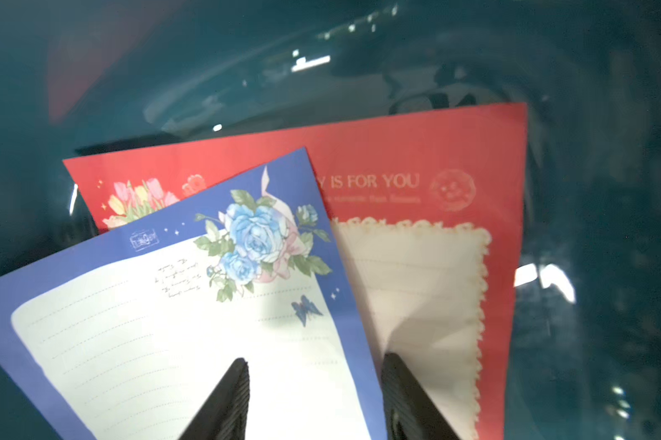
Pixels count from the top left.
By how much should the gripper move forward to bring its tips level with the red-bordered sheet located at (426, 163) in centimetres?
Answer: 1.0 centimetres
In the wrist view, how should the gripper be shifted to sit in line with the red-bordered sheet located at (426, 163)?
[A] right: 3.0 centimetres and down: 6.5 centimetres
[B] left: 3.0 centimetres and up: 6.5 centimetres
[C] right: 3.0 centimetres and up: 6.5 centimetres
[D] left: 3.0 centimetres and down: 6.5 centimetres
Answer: [C]
